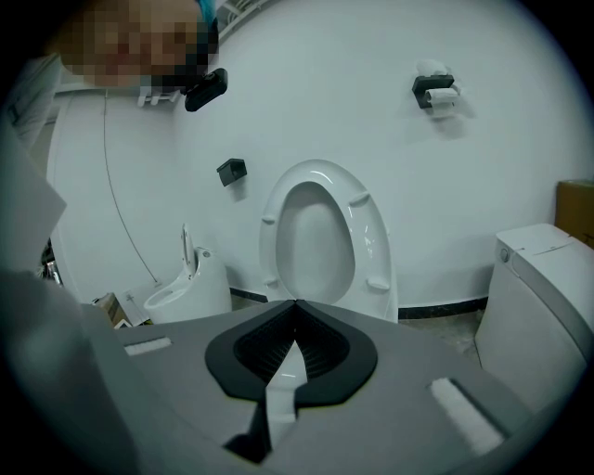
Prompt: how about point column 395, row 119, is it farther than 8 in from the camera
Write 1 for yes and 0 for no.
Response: 1

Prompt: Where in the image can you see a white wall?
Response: column 370, row 110

